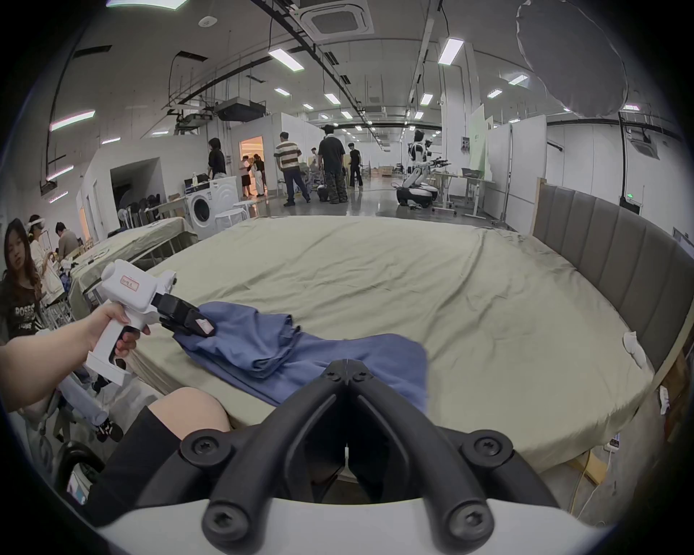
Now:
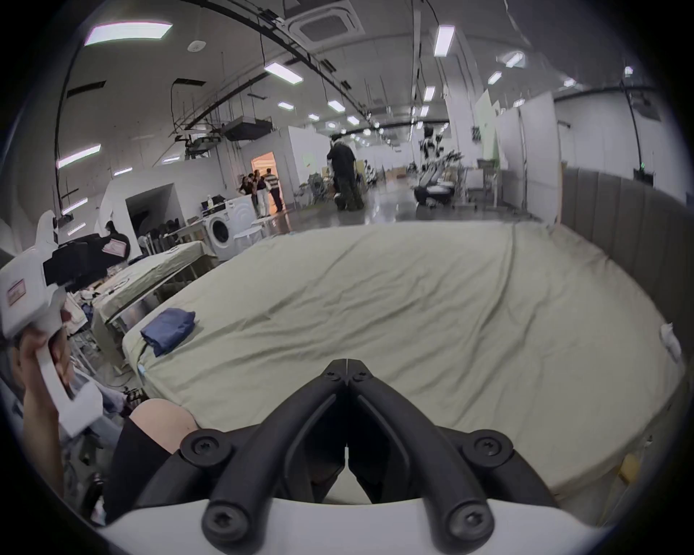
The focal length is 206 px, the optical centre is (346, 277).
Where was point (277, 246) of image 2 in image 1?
[257, 227]
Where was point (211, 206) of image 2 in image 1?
[196, 184]
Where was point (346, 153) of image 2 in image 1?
[336, 146]
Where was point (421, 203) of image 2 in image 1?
[402, 203]
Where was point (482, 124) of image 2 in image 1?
[472, 135]
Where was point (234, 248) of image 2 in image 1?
[213, 227]
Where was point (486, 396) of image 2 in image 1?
[440, 363]
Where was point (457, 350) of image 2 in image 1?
[415, 324]
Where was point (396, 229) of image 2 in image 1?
[374, 222]
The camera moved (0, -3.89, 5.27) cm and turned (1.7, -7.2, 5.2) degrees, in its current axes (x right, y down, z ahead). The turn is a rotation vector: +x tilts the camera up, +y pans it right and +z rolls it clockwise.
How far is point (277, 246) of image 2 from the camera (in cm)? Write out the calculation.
Same point in image 1: (257, 227)
Lens distortion: too large to triangulate
Depth by eye ≈ 112.8 cm
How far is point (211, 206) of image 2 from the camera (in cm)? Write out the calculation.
Same point in image 1: (196, 184)
Lens distortion: too large to triangulate
Depth by eye ≈ 246.0 cm
